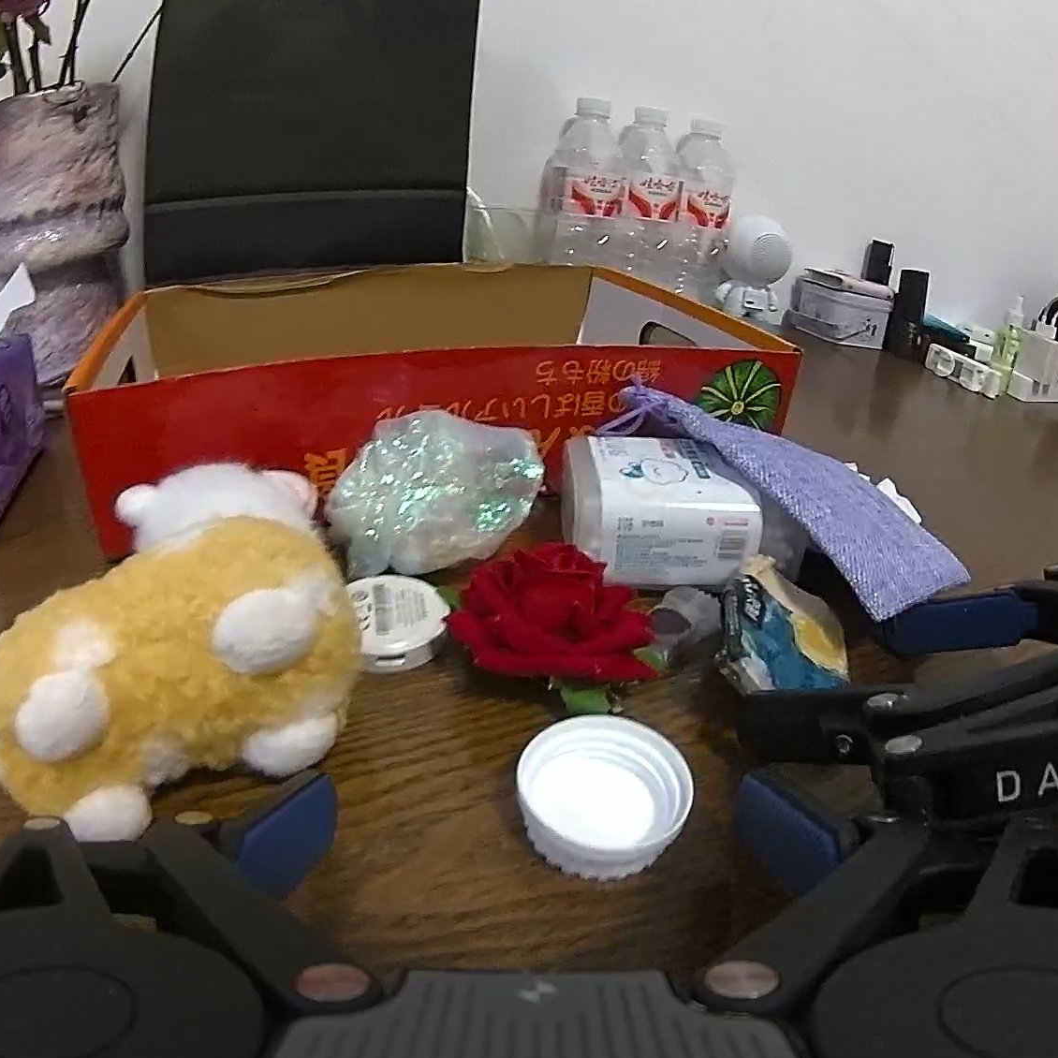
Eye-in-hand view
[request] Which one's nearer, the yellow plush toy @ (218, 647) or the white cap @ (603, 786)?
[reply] yellow plush toy
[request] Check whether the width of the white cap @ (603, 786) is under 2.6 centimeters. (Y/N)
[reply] N
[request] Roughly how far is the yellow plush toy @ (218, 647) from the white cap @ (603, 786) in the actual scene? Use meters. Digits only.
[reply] 0.091
